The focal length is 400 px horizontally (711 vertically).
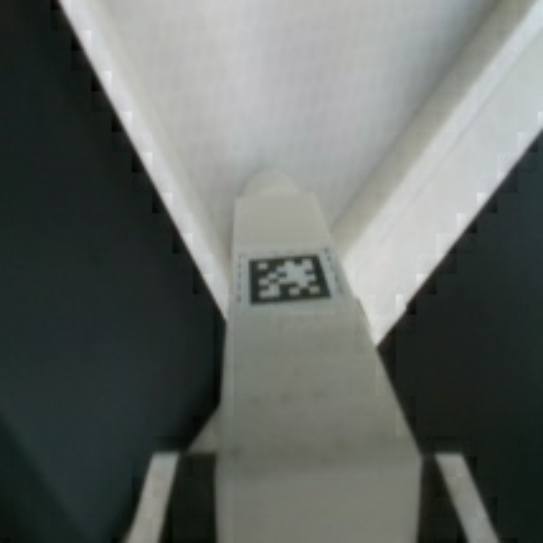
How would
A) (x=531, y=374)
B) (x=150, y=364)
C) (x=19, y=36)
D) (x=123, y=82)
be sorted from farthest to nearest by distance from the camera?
(x=531, y=374) → (x=150, y=364) → (x=19, y=36) → (x=123, y=82)

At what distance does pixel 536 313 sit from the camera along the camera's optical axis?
21.3 cm

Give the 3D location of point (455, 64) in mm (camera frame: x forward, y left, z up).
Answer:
(182, -84, 53)

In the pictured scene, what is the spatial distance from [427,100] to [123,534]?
0.641 feet

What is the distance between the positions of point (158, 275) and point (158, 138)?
45 millimetres

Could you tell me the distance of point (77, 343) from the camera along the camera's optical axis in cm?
19.3

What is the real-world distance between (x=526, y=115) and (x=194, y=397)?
0.545 ft

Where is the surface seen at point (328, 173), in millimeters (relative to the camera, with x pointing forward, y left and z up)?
(186, -27, 26)

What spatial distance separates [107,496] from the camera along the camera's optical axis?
0.208 meters

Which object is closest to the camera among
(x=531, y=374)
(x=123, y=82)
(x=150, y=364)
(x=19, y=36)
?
(x=123, y=82)

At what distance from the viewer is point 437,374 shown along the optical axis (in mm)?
213

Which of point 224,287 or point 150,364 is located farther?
point 150,364

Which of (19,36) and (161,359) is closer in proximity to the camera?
(19,36)

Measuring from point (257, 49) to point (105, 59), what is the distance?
62 mm

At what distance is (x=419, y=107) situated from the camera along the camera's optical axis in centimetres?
18.5

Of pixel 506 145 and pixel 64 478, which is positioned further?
pixel 64 478

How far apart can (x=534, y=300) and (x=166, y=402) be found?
0.195 metres

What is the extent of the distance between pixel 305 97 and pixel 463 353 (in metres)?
0.116

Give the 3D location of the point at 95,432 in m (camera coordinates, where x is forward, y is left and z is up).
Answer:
(0.202, 0.088, -0.045)

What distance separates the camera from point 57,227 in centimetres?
18.2

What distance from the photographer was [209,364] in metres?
0.201

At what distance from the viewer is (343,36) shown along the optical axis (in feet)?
0.577

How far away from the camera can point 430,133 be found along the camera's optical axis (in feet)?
0.549
